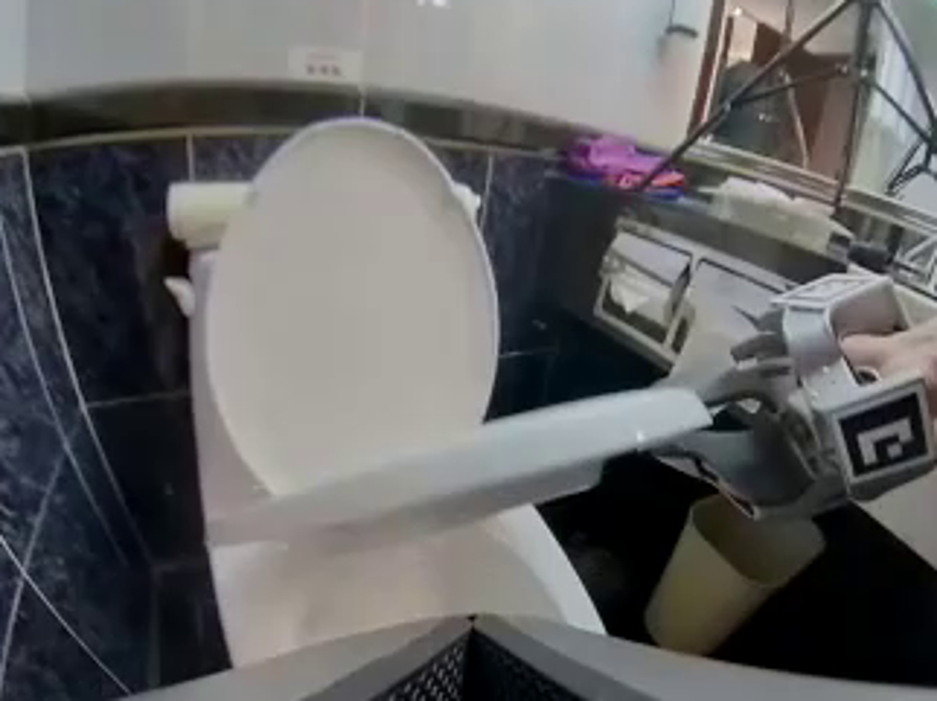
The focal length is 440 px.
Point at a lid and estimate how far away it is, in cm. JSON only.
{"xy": [353, 315], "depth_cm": 49.8}
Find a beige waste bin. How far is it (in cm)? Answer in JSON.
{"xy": [728, 565], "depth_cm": 63.3}
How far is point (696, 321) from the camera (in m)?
0.543
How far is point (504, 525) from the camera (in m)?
0.540
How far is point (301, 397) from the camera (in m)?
0.494
